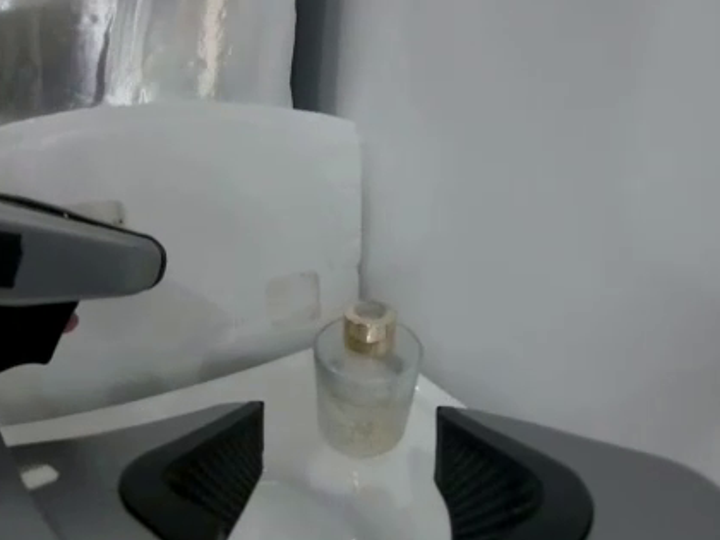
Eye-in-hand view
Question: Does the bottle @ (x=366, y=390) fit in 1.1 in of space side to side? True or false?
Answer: false

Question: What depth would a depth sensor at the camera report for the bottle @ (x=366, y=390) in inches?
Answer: 5.3 in

